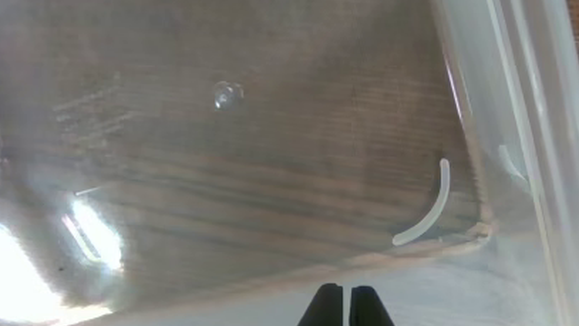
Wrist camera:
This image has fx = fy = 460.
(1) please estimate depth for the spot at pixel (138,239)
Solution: approximately 22 centimeters
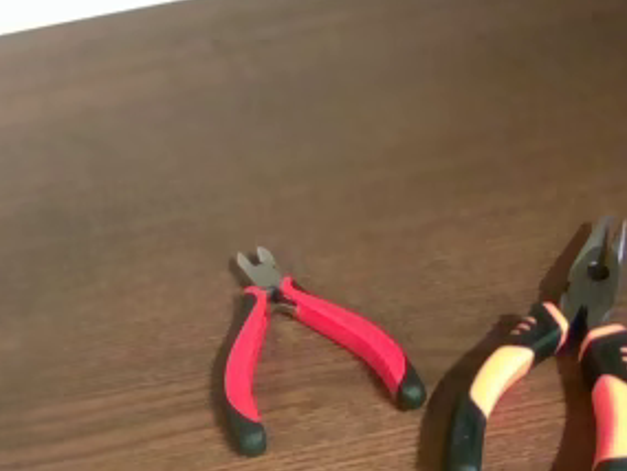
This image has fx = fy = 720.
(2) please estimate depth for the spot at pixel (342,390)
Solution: approximately 29 centimeters
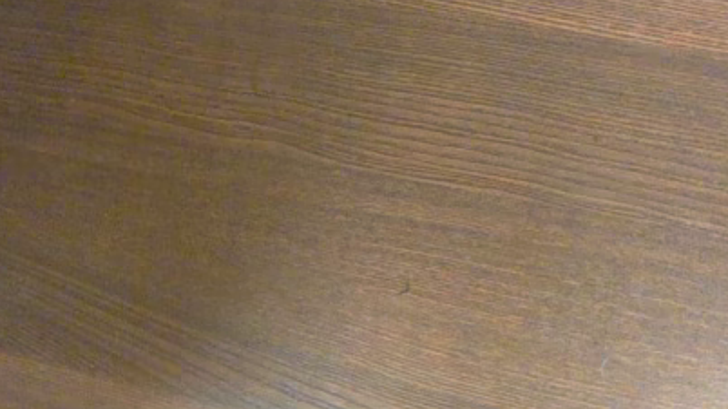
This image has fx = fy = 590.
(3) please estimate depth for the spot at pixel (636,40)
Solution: approximately 35 centimeters
